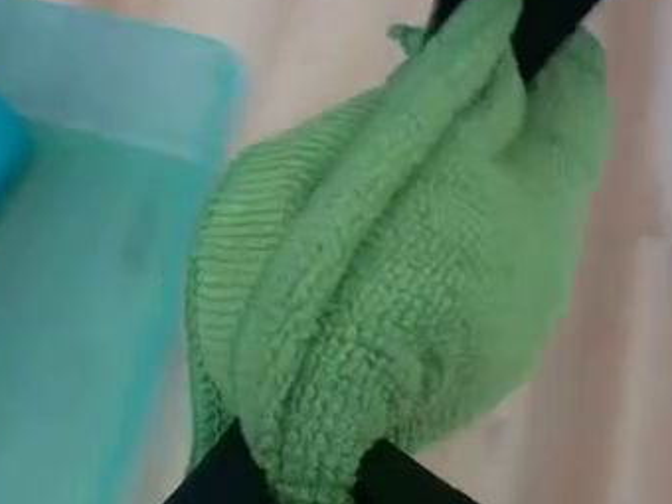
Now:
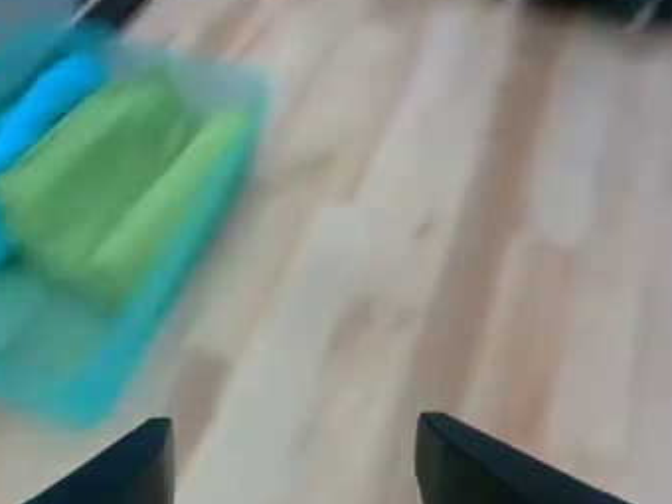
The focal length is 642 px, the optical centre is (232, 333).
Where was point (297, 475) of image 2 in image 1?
out of view
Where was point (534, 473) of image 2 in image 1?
on the gripper
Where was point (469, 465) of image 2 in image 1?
on the gripper
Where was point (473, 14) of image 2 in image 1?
out of view
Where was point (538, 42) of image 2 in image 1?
out of view
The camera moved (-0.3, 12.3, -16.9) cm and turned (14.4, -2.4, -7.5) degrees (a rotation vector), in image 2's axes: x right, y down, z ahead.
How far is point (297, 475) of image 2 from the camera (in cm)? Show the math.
Same point in image 1: out of view, so can't triangulate
Depth ≈ 34.4 cm
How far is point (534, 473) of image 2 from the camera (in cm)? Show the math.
Same point in image 1: it moves with the camera, so can't triangulate
Depth ≈ 8.0 cm
